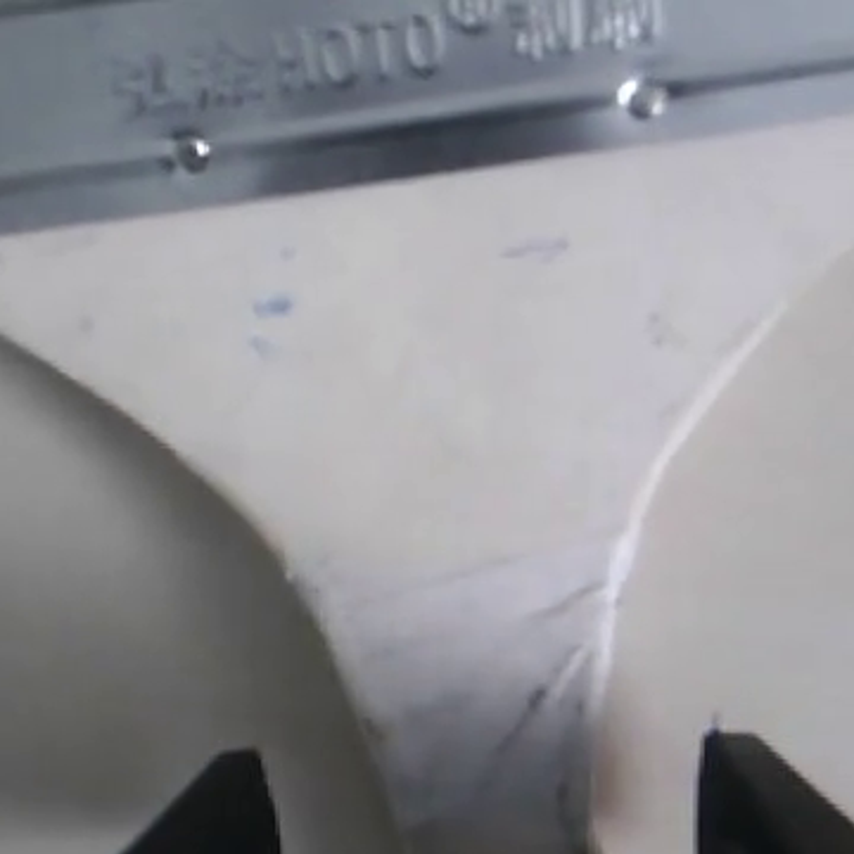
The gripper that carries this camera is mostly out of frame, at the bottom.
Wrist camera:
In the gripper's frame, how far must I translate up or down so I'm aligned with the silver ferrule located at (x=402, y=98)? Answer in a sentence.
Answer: The up/down offset of the silver ferrule located at (x=402, y=98) from the tool axis, in the gripper's frame, is 7.0 centimetres up.
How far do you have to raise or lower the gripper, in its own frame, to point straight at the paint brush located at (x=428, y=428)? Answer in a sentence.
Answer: For the arm to point straight at the paint brush located at (x=428, y=428), its up/down shift in the tool frame is 4.0 centimetres up.
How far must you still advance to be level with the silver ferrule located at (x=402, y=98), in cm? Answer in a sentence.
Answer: Along the gripper's pointing direction, the silver ferrule located at (x=402, y=98) lies ahead of the fingertips by 1 centimetre.
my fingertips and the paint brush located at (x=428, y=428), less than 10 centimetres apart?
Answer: yes
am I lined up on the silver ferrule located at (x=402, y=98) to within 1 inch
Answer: no
